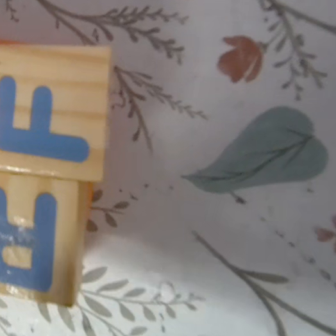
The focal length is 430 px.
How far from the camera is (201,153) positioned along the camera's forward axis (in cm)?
13.1

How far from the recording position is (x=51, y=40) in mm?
124

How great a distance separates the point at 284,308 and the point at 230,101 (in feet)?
0.18

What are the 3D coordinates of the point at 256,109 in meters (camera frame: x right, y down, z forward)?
(0.021, -0.015, 0.130)

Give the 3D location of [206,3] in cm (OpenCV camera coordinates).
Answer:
(0.9, -4.2, 12.5)

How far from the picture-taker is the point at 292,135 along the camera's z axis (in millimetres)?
131

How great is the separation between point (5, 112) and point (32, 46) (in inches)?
0.63

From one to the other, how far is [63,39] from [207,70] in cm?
4.1

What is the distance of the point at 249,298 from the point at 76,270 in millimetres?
54

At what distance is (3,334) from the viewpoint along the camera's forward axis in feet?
0.45

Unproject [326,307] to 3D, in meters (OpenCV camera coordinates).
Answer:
(0.038, 0.034, 0.138)

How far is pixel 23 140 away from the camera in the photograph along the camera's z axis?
0.323 feet

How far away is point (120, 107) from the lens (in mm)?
128

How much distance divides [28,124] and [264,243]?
0.07 m

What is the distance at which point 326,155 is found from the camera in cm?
13.2

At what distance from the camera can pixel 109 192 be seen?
132mm

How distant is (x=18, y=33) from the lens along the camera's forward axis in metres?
0.12

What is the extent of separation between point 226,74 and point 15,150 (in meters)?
0.06
